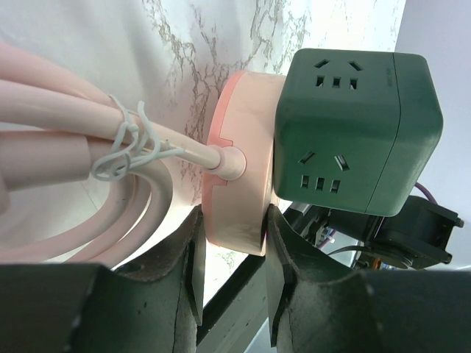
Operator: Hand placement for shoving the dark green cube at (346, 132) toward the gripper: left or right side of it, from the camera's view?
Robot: Right.
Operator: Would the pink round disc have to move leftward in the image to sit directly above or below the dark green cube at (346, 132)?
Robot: No.
